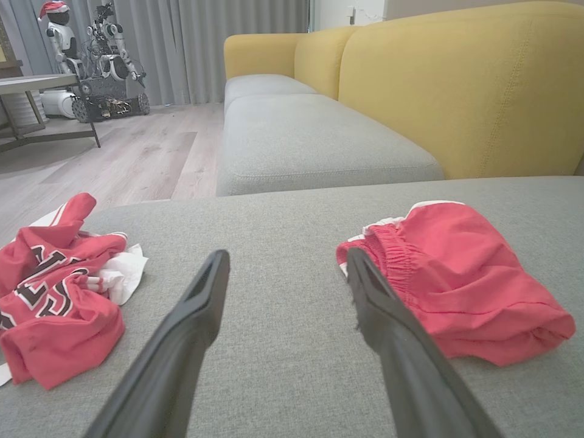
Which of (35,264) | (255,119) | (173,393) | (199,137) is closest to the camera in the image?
(173,393)

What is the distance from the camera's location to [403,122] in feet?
3.25

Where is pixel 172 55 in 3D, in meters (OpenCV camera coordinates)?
(-1.318, -1.812, 3.289)

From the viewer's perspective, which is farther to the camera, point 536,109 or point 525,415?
point 536,109

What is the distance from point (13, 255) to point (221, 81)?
3689 millimetres

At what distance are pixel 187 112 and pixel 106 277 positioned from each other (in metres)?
3.17

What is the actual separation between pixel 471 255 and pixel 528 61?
60.0 centimetres

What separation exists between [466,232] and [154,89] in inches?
152.55

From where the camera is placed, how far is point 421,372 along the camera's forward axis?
0.196ft

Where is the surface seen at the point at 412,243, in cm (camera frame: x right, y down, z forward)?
(11.3, 2.3, 28.1)

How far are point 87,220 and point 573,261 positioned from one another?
63.5 cm

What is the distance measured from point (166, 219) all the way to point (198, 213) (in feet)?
0.15

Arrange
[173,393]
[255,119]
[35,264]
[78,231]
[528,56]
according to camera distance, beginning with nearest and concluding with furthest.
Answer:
[173,393]
[35,264]
[78,231]
[528,56]
[255,119]

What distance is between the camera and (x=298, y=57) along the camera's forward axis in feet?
8.03

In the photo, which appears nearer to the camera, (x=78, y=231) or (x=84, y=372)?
(x=84, y=372)

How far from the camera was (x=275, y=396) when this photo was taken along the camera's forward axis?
204 mm

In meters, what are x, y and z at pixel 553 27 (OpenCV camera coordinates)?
(0.518, -0.382, 0.581)

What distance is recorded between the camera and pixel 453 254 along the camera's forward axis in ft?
0.84

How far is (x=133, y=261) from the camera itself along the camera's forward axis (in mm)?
300

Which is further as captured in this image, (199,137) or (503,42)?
(199,137)

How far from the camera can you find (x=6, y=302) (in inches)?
8.77

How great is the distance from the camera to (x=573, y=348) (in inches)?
9.16

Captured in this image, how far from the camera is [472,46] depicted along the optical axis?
70.5 cm
